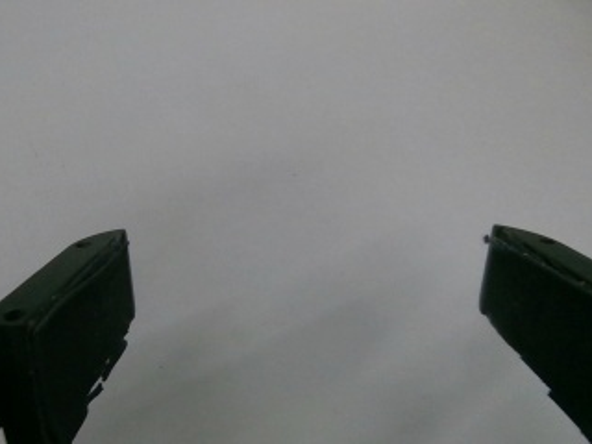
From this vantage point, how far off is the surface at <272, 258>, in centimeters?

approximately 13.9cm

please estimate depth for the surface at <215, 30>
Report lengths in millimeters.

approximately 214mm

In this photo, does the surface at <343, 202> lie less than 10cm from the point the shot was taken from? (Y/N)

N

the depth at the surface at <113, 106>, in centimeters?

approximately 17.5cm

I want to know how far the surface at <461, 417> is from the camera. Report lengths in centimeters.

approximately 11.6cm

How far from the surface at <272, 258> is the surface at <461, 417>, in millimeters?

approximately 73mm

